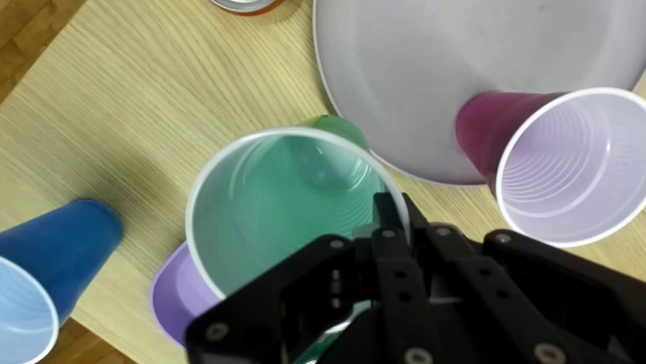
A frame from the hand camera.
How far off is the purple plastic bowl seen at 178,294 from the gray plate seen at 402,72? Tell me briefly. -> My estimate is 298 millimeters.
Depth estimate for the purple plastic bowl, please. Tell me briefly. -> Somewhere near 366 millimeters.
